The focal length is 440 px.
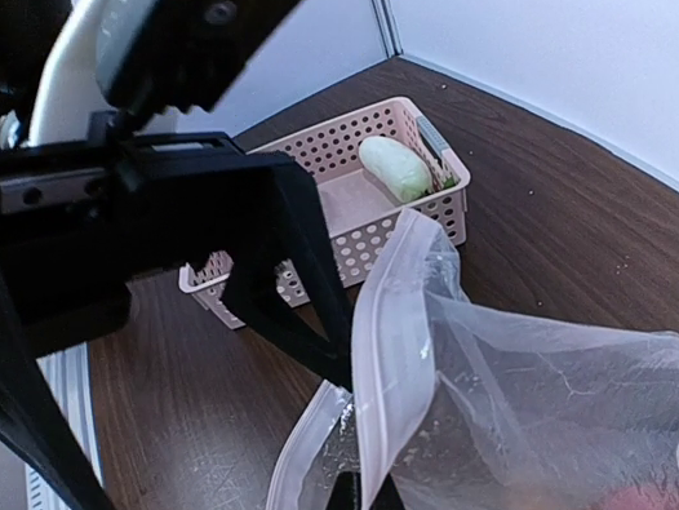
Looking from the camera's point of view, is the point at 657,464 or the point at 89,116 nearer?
the point at 89,116

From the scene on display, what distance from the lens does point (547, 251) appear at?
0.40 m

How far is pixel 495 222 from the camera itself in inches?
17.70

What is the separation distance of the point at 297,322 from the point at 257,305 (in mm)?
19

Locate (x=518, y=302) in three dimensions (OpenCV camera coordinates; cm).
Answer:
(16.3, 4.4, 37.7)

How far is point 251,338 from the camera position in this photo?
0.45m

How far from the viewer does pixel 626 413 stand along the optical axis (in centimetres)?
26.6

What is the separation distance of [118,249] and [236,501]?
0.29 metres

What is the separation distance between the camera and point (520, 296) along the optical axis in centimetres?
38.0

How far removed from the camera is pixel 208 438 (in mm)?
377

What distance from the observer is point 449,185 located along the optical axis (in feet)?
1.35

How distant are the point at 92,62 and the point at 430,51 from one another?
2.603ft

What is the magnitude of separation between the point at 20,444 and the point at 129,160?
84 mm

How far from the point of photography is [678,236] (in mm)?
357

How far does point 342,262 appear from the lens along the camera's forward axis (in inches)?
16.57

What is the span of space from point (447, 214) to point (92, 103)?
343 millimetres

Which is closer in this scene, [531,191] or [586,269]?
[586,269]

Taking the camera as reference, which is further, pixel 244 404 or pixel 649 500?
pixel 244 404

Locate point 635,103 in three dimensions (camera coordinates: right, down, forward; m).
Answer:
(0.356, -0.185, 0.423)

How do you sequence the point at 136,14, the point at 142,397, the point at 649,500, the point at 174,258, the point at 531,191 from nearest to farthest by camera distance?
the point at 136,14, the point at 174,258, the point at 649,500, the point at 142,397, the point at 531,191

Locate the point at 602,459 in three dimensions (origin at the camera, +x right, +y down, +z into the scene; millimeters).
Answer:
(186, 147, 250)

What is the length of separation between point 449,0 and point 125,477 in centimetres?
80.2

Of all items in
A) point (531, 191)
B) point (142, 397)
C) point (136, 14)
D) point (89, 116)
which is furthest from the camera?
point (531, 191)
